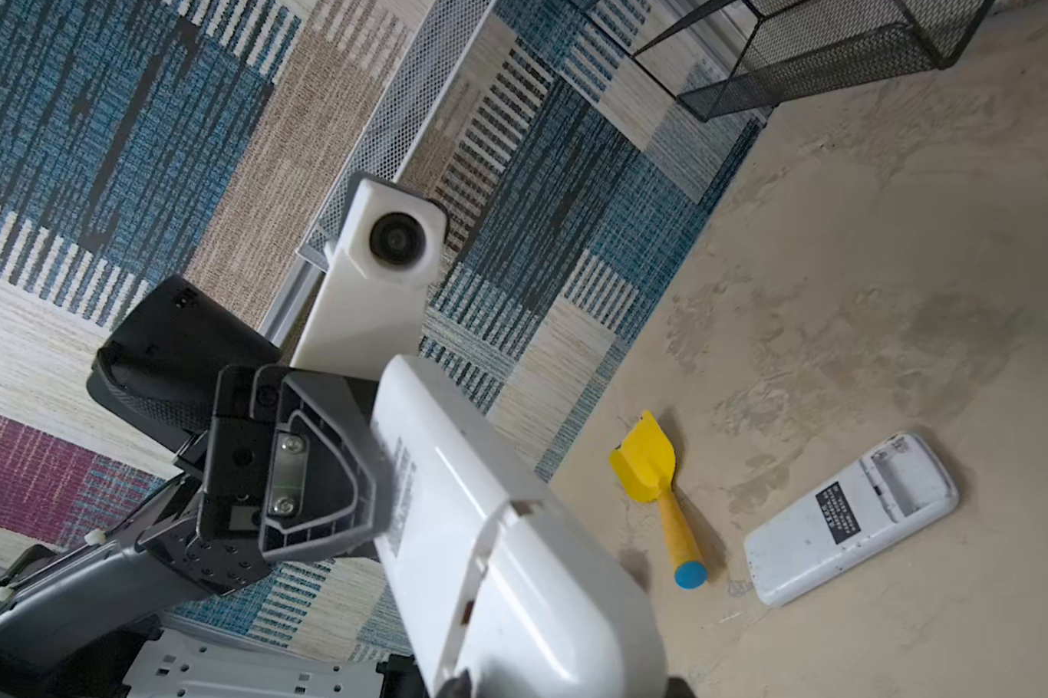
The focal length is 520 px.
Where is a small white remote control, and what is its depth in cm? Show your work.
Location: (890, 492)
Opposite edges: (750, 571), (940, 463)
Size in pixels = √((940 - 750)² + (571 - 463)²) = 219 px
Actual size ≈ 13.1 cm
Depth = focal length × actual size / size in pixels = 520 × 13.1 / 219 = 31.1 cm
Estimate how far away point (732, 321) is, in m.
0.538
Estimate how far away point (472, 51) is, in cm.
62.0
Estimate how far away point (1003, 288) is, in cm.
32.2
